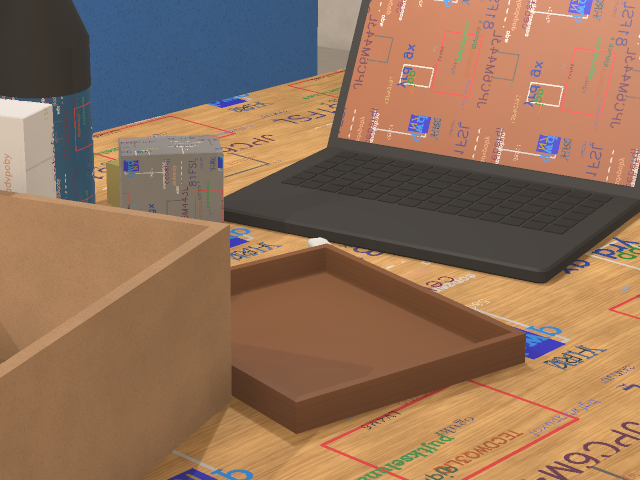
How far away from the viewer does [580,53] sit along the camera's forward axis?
61.43 inches

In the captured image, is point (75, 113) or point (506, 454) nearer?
point (506, 454)

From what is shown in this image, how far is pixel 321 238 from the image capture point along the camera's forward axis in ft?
4.678

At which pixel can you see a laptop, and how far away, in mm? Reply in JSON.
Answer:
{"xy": [473, 137], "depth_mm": 1593}

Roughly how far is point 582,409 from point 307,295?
0.855 ft

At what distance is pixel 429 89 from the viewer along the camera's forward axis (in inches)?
63.80

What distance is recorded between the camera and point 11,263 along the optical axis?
1.176m

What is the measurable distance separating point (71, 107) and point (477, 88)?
447 millimetres

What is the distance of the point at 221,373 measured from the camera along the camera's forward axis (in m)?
1.130

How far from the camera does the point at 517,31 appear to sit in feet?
5.220

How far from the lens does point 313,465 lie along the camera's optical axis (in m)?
1.063

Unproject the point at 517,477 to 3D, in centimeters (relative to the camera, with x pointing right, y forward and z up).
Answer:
(11.6, 105.0, -14.0)

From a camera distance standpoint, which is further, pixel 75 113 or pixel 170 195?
pixel 170 195

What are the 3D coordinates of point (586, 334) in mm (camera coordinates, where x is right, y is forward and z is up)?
(188, 1260, -67)

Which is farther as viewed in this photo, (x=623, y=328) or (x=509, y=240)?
(x=509, y=240)

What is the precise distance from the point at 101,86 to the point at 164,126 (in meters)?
0.212

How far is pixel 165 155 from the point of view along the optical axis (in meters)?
1.393

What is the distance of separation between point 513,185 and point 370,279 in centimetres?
26.6
